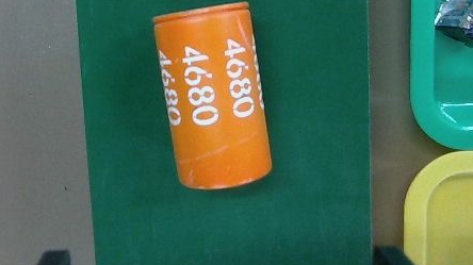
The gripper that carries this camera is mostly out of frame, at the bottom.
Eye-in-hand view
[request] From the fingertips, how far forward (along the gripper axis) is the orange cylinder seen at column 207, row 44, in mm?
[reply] 63 mm more.
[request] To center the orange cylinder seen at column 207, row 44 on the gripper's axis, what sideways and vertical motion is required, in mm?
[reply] The gripper should go 1 mm left and 70 mm up.
